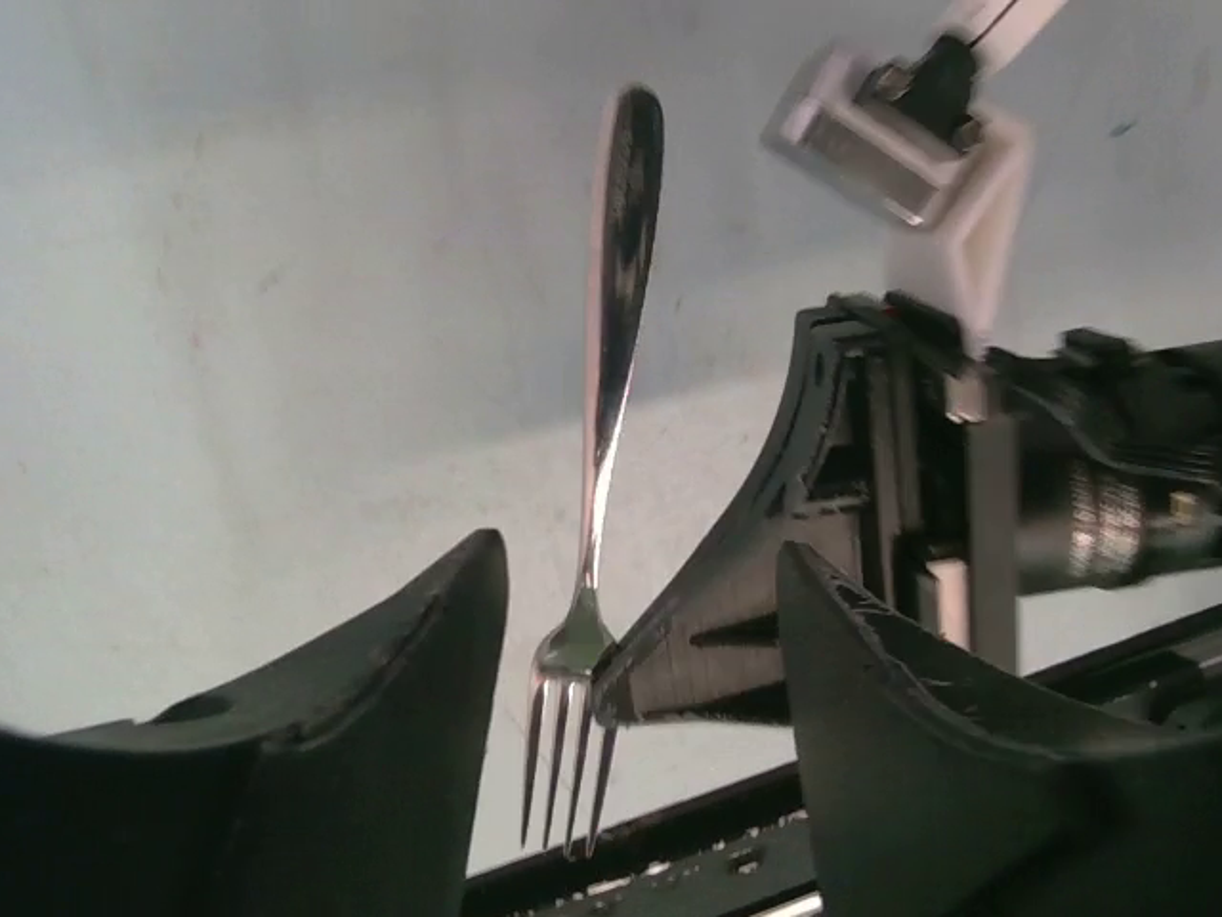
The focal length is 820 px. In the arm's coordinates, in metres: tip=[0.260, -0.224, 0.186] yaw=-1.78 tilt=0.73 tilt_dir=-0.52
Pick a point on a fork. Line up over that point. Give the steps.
Fork: at (571, 650)
Where the gripper would land: (520, 421)
Gap right in the image ~ 0.000 m
Gap up in the image ~ -0.050 m
Image right, in the arm's axes = (cos(yaw), sin(yaw)) = (cos(-1.78), sin(-1.78)) = (-0.208, -0.978)
Image up, in the arm's axes = (-sin(yaw), cos(yaw)) = (0.978, -0.208)
Move = gap right * image right + gap up * image up = 0.000 * (-0.208, -0.978) + (-0.050) * (0.978, -0.208) = (-0.049, 0.010) m
New position = tip + move = (0.260, -0.224) + (-0.049, 0.010) = (0.211, -0.214) m
Distance to move = sqrt((-0.049)**2 + 0.010**2) = 0.050 m
Lined up to begin with (within 0.02 m)? 0.050 >= 0.02, so no
